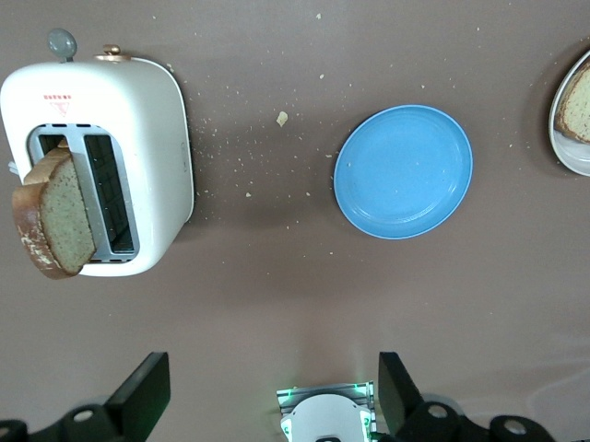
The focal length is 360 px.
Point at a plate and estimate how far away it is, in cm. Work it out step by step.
Location: (404, 166)
Edges: (351, 223), (454, 120)
Size in the image = √((454 - 351)² + (223 - 120)²) = 146 px
Real size ≈ 19.9 cm
Depth = focal length · real size / size in the image = 360 · 19.9 / 146 = 49.1 cm
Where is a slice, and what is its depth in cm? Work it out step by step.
Location: (52, 223)
Edges: (36, 165), (66, 276)
Size in the image = √((66 - 36)² + (276 - 165)²) = 115 px
Real size ≈ 10.3 cm
Depth = focal length · real size / size in the image = 360 · 10.3 / 115 = 32.2 cm
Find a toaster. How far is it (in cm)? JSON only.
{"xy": [113, 105], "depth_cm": 32.3}
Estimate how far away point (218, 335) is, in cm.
64.6
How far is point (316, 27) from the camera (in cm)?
44.0
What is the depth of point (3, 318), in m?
0.61
